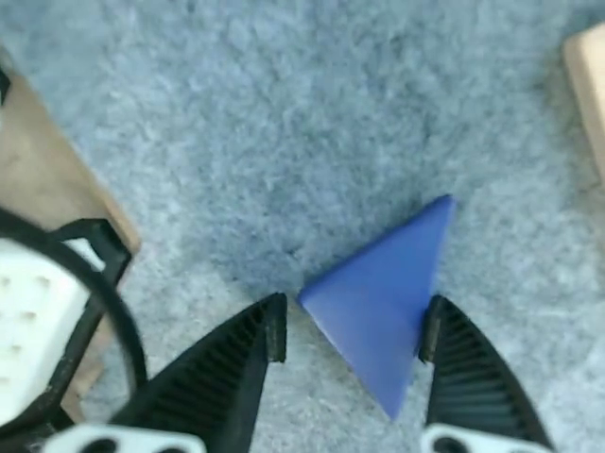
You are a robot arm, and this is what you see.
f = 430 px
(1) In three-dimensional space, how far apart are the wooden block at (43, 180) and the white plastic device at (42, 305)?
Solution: Approx. 0.035 meters
